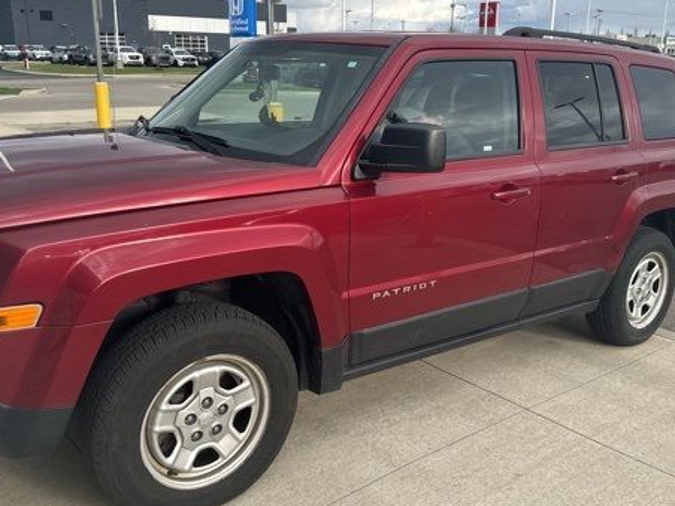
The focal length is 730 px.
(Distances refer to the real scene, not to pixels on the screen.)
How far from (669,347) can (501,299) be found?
1.72 meters

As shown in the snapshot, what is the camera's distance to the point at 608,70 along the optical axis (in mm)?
4213

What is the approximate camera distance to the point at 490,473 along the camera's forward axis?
10.6ft

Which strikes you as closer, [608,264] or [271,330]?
[271,330]

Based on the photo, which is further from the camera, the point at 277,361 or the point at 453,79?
the point at 453,79

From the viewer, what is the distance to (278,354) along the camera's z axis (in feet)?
9.58

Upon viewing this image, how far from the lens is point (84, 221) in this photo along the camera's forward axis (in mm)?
2468

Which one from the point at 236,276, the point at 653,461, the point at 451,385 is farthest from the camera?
the point at 451,385

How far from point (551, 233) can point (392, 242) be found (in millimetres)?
1137

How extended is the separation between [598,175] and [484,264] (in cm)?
96

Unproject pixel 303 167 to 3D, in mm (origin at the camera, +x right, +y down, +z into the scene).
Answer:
(-135, -344, 2951)

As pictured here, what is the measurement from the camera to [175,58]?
59661mm

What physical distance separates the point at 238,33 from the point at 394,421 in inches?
817

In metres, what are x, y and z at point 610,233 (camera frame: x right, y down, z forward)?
(1.58, -0.11, 4.18)

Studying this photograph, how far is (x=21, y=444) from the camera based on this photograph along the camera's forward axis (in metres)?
2.54

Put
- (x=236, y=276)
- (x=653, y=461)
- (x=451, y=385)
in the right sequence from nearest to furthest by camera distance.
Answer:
(x=236, y=276), (x=653, y=461), (x=451, y=385)

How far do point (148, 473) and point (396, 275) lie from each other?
1278 millimetres

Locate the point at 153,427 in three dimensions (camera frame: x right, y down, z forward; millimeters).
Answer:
(-678, 642, 2752)

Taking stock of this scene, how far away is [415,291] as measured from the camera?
3325 mm

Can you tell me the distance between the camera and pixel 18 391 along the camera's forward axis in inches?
96.4

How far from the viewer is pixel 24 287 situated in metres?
2.33

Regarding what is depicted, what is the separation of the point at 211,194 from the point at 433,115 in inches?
47.9

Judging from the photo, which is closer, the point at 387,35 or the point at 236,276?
the point at 236,276
